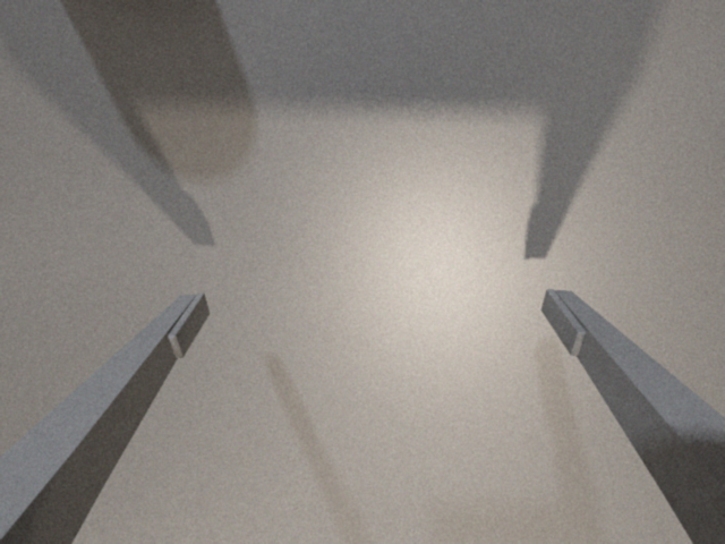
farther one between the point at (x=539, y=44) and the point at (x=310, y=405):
The point at (x=310, y=405)
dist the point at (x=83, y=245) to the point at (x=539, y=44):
5 inches
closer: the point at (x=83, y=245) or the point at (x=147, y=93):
The point at (x=147, y=93)
